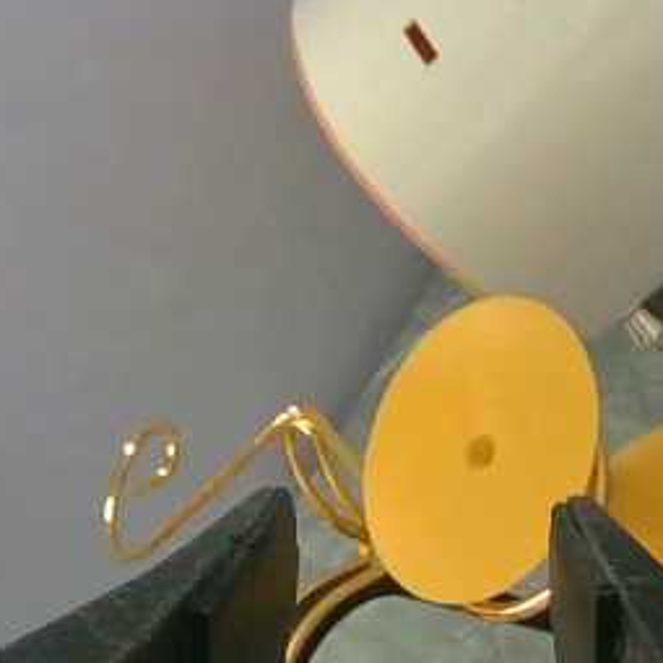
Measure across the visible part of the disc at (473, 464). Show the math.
Actual size ≈ 7.4 cm
Opposite edges: (411, 590), (552, 309)
Apparent size = √((552 − 411)² + (590 − 309)²) = 314 px
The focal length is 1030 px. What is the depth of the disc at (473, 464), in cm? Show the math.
Distance from the camera = focal length × actual size / apparent size = 1030 × 7.4 / 314 = 24.3 cm
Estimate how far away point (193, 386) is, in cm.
74.5
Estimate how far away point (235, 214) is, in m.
0.706
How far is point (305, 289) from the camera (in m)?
0.759
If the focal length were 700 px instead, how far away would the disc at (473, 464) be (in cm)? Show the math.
Distance from the camera = focal length × actual size / apparent size = 700 × 7.4 / 314 = 16.5 cm
